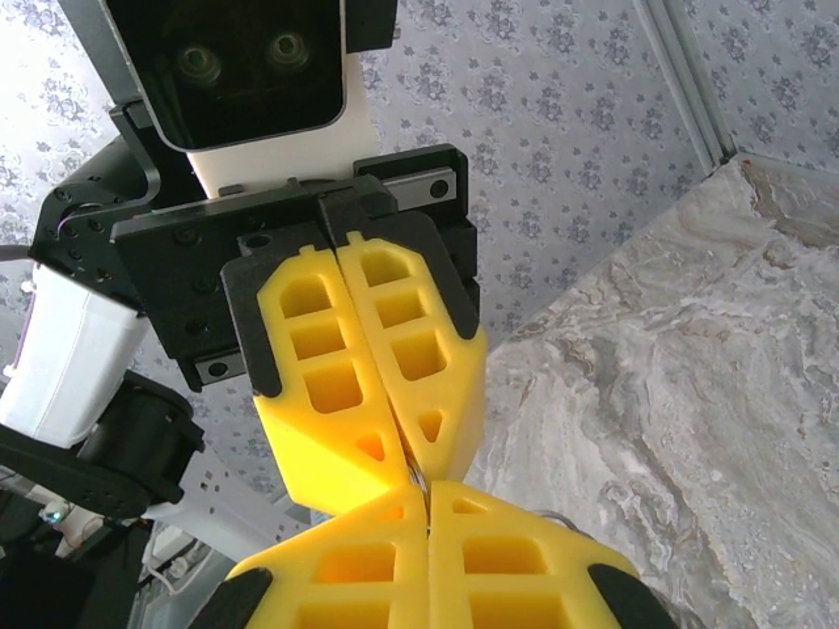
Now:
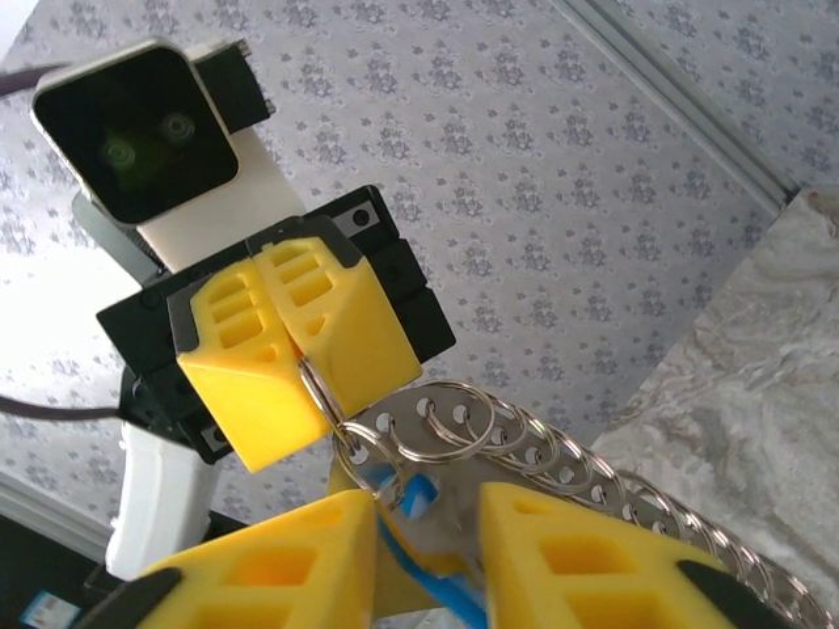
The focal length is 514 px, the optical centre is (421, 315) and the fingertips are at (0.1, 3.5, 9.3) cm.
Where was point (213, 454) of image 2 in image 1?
[201, 383]
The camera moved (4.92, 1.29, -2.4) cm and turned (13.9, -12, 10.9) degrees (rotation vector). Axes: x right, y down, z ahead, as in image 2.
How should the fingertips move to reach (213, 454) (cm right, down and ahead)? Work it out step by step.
Same point in image 1: (201, 383)
Lens distortion: small
Without the rotation = (201, 383) rotated by (-13.9, 12, -10.9) degrees = (337, 539)
Shift in x = 337 - 213 = 124 px
Pixels from centre = 337 - 421 = -84 px
Depth = (focal length · move right - pixels from centre · move ahead) / shift = (514 · 4.92 - (-84) · (-2.4)) / 124 = (2528.88 - 201.6) / 124 = 2327.28 / 124 = 18.8 cm
Right of the camera = (x - centre x) · depth / focal length = (213 - 421) · 18.8 / 514 = -7.6 cm
Down from the camera = (y - centre y) · depth / focal length = (454 - 315) · 18.8 / 514 = 5.1 cm
From the fingertips = (right, down, depth) - fingertips = (-7.6, 5.1, 18.8) - (0.1, 3.5, 9.3) = (-7.7, 1.6, 9.5) cm
Between the fingers? no
